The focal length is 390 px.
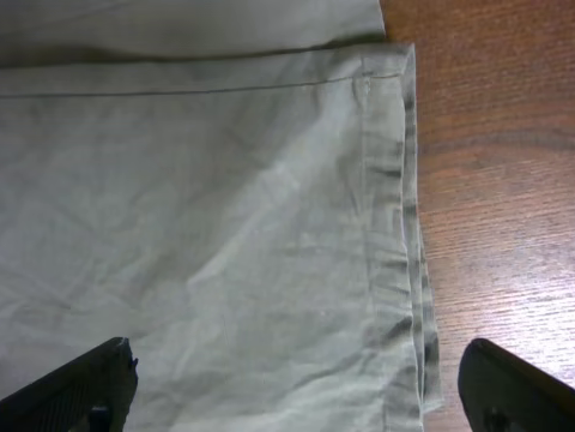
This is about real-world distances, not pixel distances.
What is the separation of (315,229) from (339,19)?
0.333 ft

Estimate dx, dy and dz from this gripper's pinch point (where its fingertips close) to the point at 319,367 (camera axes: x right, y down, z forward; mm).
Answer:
(16, 52, 126)

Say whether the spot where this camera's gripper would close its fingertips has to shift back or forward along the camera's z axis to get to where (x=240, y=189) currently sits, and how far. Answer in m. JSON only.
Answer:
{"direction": "forward", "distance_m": 0.109}

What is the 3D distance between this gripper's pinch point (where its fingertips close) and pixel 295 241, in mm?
113

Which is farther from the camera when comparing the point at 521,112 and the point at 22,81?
the point at 22,81

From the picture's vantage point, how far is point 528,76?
17.2 centimetres

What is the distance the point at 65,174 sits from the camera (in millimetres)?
217

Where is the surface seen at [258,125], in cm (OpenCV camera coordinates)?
(-1.5, -4.5, 19.5)

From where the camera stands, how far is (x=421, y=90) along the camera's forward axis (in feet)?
0.59

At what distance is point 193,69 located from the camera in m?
0.19

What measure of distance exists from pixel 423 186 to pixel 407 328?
0.08m

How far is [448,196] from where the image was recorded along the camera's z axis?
0.19 meters

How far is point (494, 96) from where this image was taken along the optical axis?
17.6cm

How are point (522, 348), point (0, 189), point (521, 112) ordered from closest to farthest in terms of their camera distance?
point (521, 112)
point (522, 348)
point (0, 189)

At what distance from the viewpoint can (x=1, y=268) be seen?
9.31 inches

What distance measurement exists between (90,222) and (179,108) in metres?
0.08

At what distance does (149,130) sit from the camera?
204 millimetres

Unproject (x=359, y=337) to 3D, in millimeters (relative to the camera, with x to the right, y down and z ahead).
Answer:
(40, 67, 213)

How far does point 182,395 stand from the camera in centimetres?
23.9

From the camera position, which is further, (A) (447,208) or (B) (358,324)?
(B) (358,324)

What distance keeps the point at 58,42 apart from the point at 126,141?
0.06 meters

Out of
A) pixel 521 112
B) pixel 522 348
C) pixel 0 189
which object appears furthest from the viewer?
pixel 0 189

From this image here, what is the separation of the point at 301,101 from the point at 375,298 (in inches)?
4.28

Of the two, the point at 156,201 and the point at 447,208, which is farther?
the point at 156,201

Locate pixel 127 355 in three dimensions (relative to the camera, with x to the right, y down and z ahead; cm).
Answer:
(-3.9, 3.4, 9.5)

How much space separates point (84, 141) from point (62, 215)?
46mm

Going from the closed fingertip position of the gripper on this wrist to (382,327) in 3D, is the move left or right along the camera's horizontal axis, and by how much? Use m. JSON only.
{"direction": "right", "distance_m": 0.050}
